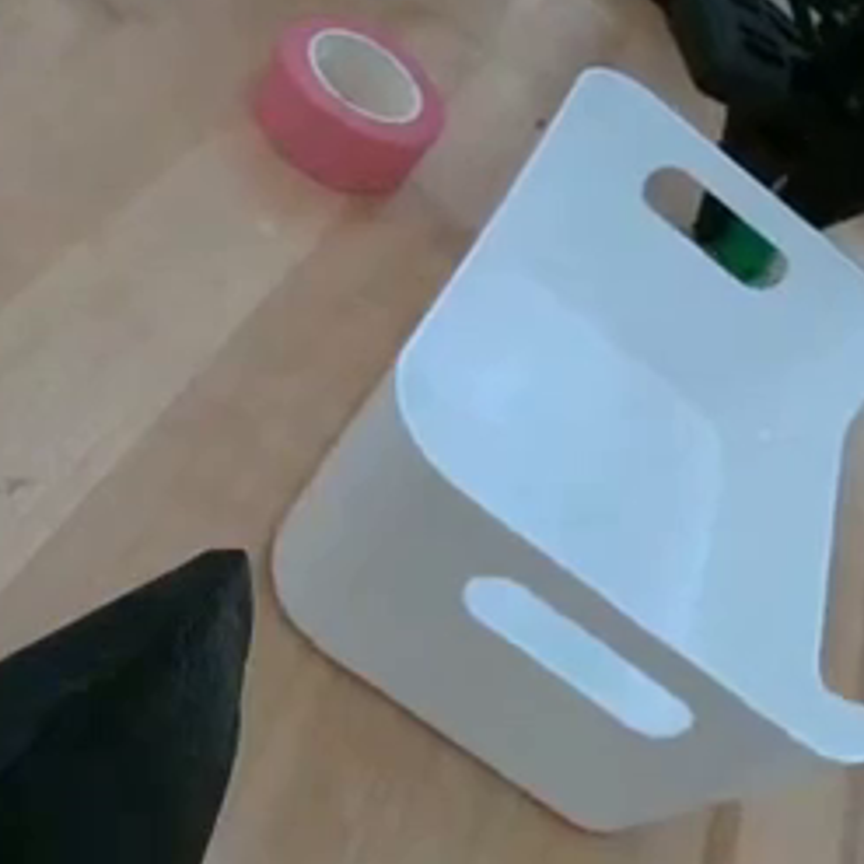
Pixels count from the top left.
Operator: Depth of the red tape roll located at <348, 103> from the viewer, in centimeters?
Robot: It's 36.7 centimeters away.
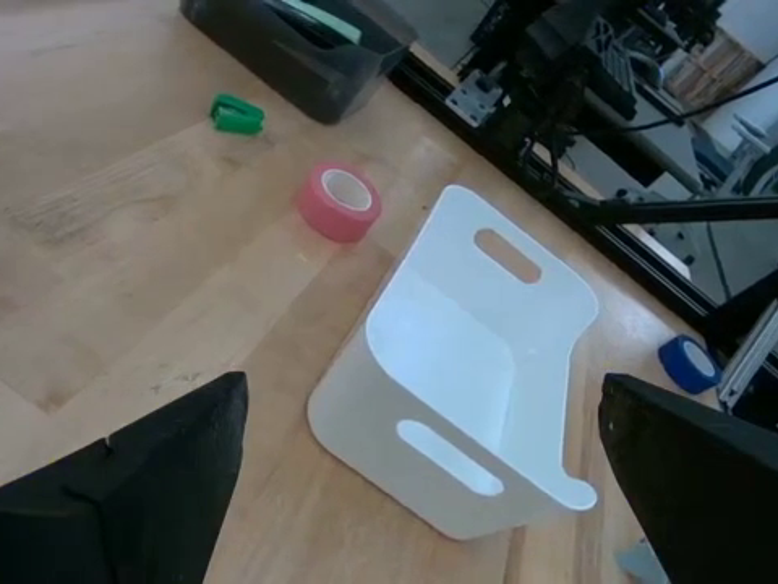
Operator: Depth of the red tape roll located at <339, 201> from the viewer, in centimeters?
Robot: It's 37.9 centimeters away.
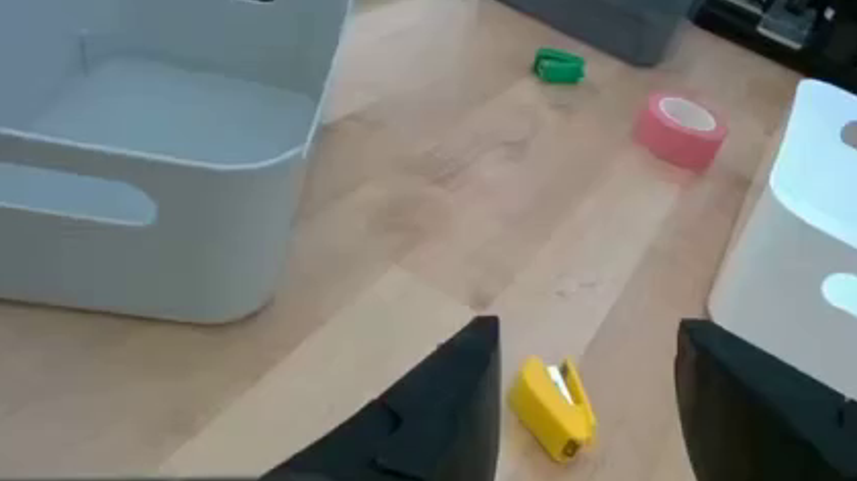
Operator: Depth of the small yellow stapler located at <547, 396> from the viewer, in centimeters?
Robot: It's 24.9 centimeters away.
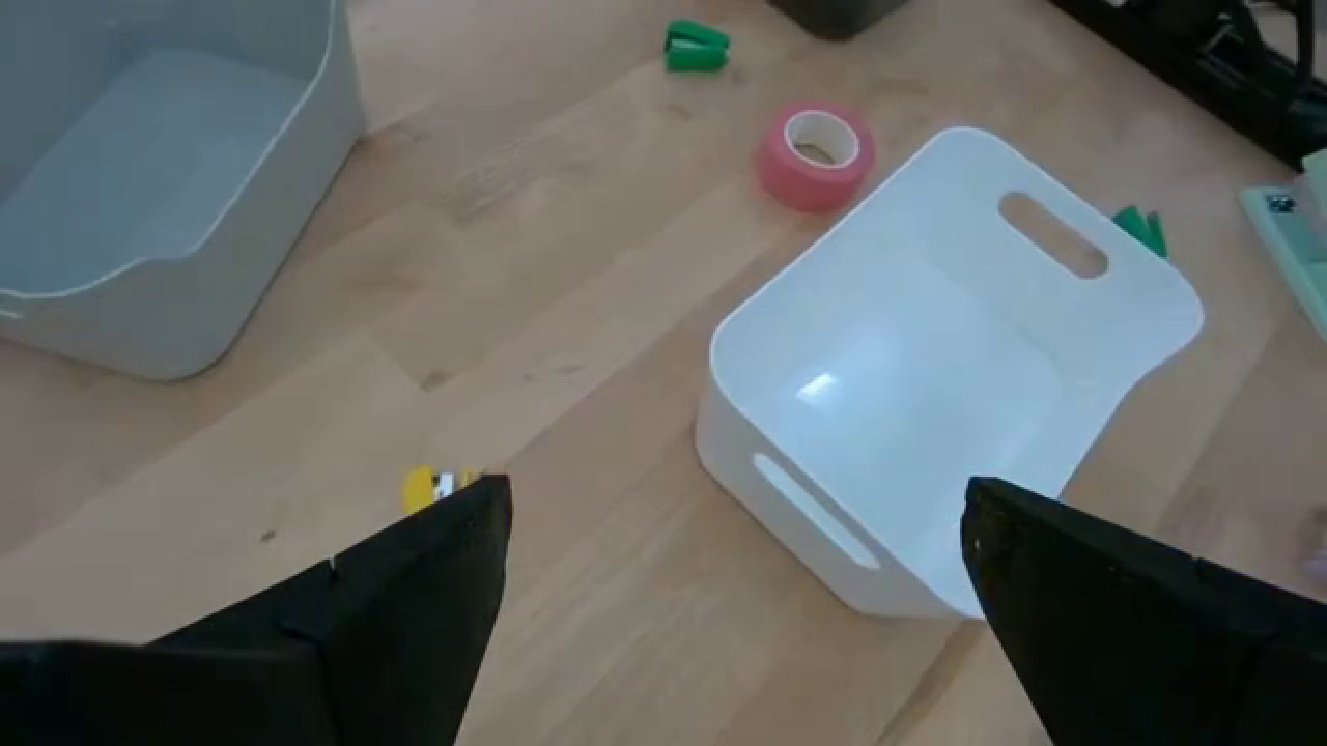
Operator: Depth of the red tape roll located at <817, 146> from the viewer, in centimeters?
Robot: It's 38.2 centimeters away.
